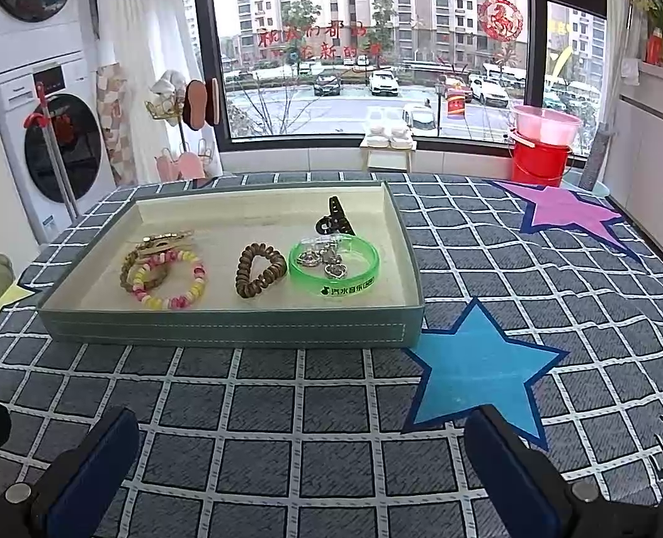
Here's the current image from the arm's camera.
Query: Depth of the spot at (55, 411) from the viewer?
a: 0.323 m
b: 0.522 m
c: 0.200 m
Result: c
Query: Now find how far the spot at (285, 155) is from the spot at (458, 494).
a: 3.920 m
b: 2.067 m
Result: b
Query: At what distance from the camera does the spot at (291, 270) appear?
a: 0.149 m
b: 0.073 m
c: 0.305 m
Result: c
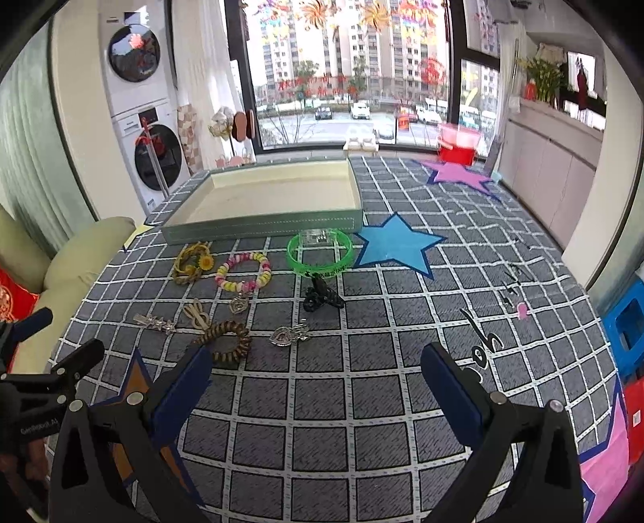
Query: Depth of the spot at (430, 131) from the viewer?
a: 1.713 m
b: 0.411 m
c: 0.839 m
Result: a
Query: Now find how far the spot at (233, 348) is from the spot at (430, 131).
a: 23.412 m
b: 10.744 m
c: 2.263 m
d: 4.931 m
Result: c
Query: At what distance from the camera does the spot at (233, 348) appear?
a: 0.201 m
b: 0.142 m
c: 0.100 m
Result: a
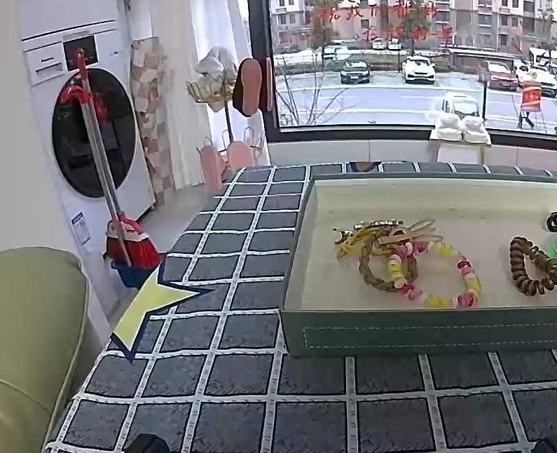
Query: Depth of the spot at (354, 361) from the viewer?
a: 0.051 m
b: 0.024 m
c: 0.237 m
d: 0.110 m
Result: c
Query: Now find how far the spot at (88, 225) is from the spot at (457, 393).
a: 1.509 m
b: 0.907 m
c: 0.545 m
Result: a
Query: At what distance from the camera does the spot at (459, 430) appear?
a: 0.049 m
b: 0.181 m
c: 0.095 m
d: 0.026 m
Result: b
